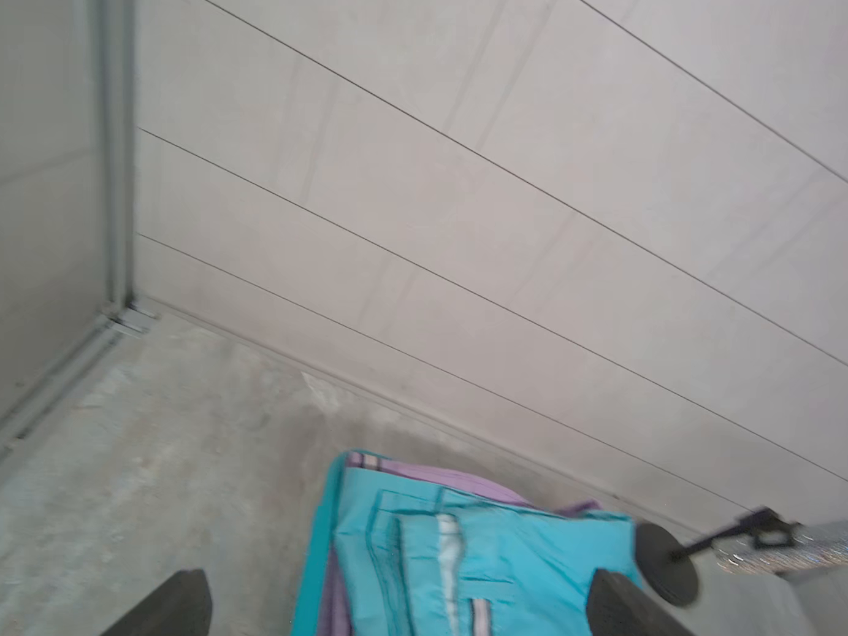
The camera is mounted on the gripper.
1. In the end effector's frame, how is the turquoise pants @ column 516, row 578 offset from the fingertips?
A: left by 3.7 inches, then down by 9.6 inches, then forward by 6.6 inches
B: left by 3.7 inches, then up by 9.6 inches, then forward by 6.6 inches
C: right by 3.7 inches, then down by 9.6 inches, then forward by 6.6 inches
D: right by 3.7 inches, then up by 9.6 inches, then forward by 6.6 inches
C
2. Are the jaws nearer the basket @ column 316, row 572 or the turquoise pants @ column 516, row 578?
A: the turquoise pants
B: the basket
B
